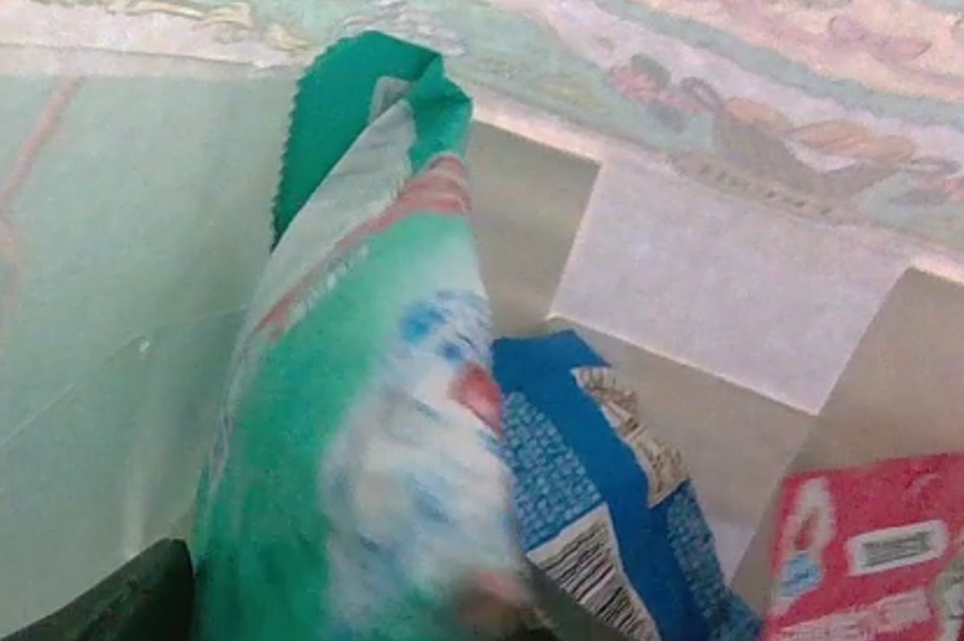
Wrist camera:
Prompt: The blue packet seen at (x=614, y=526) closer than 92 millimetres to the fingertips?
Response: yes

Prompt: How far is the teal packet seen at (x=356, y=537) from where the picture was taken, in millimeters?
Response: around 109 millimetres

